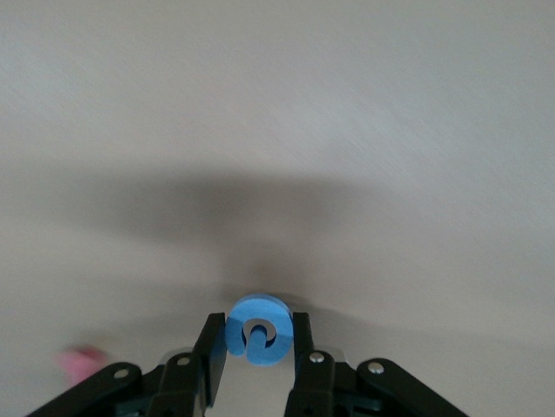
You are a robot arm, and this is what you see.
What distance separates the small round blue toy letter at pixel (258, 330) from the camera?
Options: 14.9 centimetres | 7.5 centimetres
14.9 centimetres
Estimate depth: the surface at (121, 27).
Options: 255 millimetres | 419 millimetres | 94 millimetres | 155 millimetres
155 millimetres
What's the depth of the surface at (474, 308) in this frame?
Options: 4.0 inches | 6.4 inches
6.4 inches
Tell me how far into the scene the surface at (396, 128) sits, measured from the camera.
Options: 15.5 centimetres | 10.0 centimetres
15.5 centimetres
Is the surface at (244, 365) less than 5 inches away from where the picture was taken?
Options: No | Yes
No
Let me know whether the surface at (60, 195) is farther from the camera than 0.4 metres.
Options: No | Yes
No
